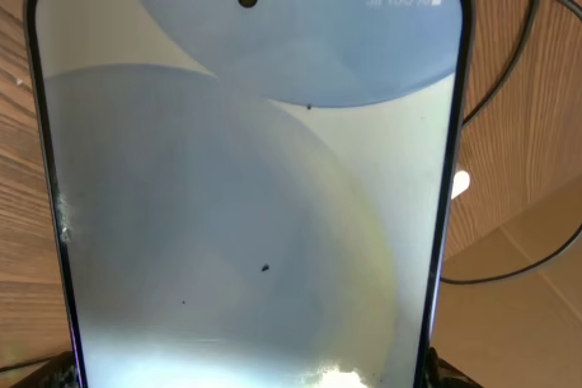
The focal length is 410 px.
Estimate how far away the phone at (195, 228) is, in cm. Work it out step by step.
Physical size ≈ 7.4 cm
Edge pixels: (56, 228), (446, 228)
Apparent size = 446 - 56 = 390 px
Distance from the camera = focal length * physical size / apparent size = 410 * 7.4 / 390 = 7.8 cm
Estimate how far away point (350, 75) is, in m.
0.068
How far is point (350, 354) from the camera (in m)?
0.084
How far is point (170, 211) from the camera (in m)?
0.075
